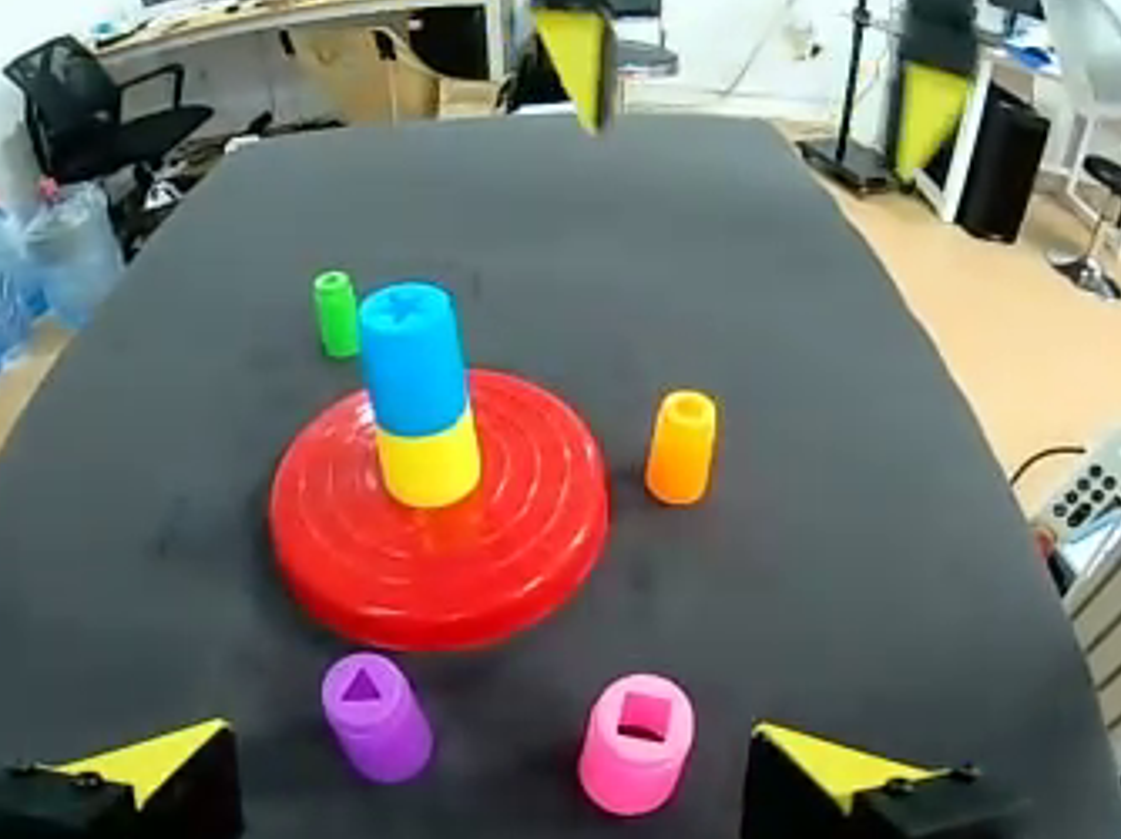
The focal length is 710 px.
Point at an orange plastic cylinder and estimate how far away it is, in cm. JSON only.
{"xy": [683, 437], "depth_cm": 33.0}
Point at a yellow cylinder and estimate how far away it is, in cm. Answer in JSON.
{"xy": [431, 471], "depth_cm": 32.1}
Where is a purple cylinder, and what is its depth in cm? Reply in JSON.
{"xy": [370, 706], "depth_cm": 24.0}
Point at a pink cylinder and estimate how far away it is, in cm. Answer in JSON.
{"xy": [639, 733], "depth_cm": 24.2}
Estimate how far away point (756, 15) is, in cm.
228.7
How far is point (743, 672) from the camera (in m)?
0.290
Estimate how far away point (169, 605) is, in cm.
33.3
